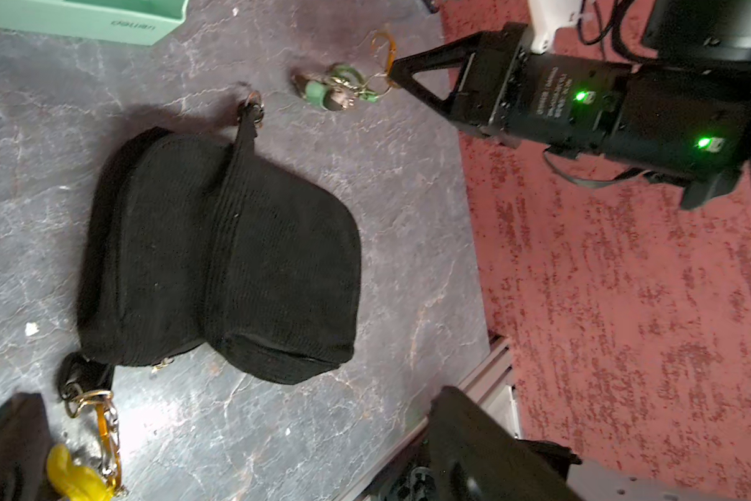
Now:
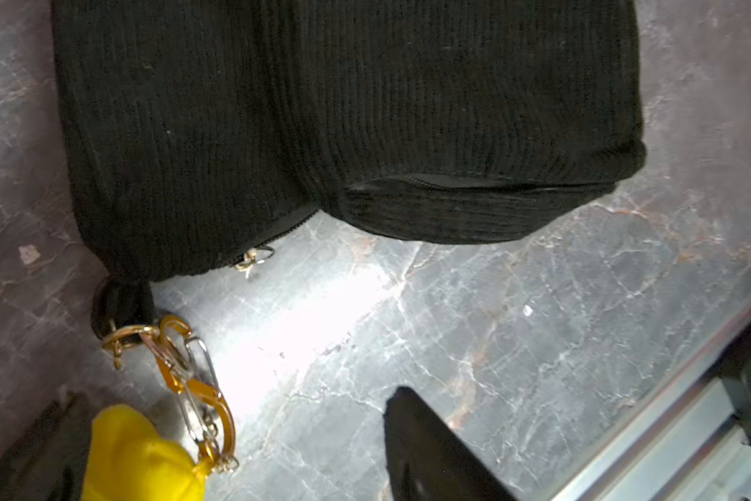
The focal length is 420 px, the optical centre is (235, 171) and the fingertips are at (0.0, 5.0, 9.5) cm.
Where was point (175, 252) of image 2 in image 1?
[140, 351]
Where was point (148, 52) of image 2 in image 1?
[155, 237]
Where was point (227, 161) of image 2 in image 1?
[170, 303]
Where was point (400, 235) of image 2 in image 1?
[240, 367]
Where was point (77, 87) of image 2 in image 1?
[124, 249]
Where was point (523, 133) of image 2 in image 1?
[306, 326]
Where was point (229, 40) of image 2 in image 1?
[190, 239]
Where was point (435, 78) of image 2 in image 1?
[274, 285]
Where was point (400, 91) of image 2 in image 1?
[257, 287]
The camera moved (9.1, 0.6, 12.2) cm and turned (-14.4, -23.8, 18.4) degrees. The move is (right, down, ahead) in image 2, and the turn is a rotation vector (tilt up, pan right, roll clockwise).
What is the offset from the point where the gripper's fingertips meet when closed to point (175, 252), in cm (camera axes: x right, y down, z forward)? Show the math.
Same point in image 1: (140, 351)
Lens distortion: small
Corrected for the turn = (140, 351) rotated by (14.4, 23.8, -18.4) degrees = (358, 230)
Parallax in x = 358 - 175 = 183 px
Pixels from centre = 358 - 235 = 123 px
Depth = (focal length × move right - pixels from centre × move ahead) / parallax = (420 × 9.1 - 123 × 12.2) / 183 = (3822 - 1500.6) / 183 = 2321.4 / 183 = 12.7 cm
Right of the camera = (x - centre x) × depth / focal length = (175 - 235) × 12.7 / 420 = -1.8 cm
Down from the camera = (y - centre y) × depth / focal length = (252 - 171) × 12.7 / 420 = 2.4 cm
From the fingertips = (right, down, depth) - fingertips = (-1.8, 2.4, 12.7) - (0.0, 5.0, 9.5) = (-1.8, -2.6, 3.2) cm
Would the fingertips close on that exact spot? no
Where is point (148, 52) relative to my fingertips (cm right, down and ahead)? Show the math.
Same point in image 1: (155, 237)
Lens distortion: small
Corrected for the turn = (155, 237) rotated by (14.4, 23.8, -18.4) degrees = (338, 125)
Parallax in x = 338 - 148 = 190 px
Pixels from centre = 338 - 235 = 103 px
Depth = (focal length × move right - pixels from centre × move ahead) / parallax = (420 × 9.1 - 103 × 12.2) / 190 = (3822 - 1256.6) / 190 = 2565.4 / 190 = 13.5 cm
Right of the camera ≈ -2.8 cm
Down from the camera ≈ -3.6 cm
From the fingertips = (right, down, depth) - fingertips = (-2.8, -3.6, 13.5) - (0.0, 5.0, 9.5) = (-2.8, -8.6, 4.0) cm
Would the fingertips close on that exact spot? no
